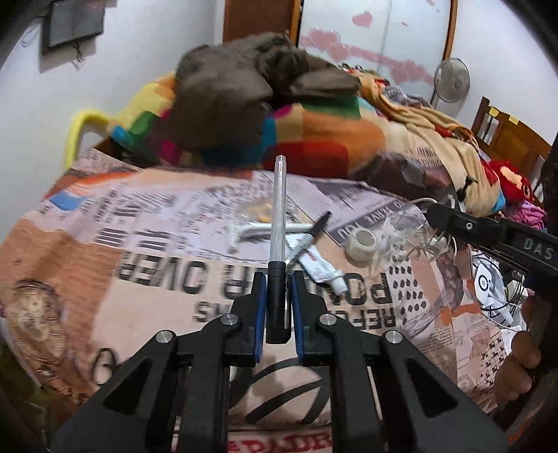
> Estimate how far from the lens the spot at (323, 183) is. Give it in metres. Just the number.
0.35
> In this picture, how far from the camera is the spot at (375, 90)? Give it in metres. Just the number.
0.52
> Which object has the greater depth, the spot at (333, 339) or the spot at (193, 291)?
spot at (193, 291)
